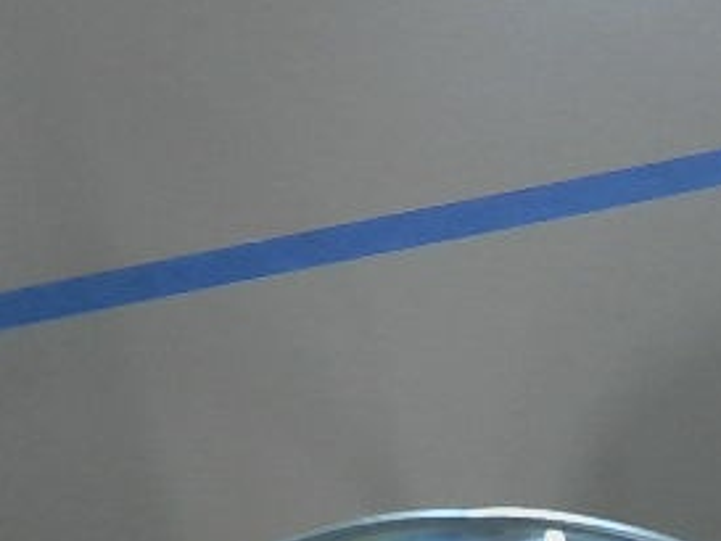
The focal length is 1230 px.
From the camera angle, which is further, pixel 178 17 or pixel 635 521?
pixel 178 17

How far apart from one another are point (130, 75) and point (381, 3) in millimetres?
71

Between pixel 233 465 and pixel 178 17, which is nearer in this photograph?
pixel 233 465

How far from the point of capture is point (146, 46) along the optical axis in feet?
1.139

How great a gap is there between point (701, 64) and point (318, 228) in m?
0.116

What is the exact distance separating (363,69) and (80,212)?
3.38 inches

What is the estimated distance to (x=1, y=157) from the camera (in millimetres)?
341

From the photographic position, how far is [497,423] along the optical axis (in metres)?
0.326

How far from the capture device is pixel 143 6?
13.76 inches

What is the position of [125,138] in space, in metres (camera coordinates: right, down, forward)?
(-0.063, -0.035, 0.342)

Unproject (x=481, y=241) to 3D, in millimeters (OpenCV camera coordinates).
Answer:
(33, -8, 336)

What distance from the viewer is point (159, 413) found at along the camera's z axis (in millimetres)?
326

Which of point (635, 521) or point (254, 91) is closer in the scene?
point (635, 521)

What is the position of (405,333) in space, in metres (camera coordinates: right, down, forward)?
(0.012, 0.017, 0.331)

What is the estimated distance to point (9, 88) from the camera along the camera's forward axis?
34.5cm

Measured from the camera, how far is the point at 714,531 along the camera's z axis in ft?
1.049

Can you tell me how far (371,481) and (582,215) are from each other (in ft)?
0.306

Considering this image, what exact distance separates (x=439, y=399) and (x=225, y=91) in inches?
4.04

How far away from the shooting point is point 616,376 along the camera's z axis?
1.078 feet

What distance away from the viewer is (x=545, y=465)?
0.323 metres

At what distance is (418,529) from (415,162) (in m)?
0.157
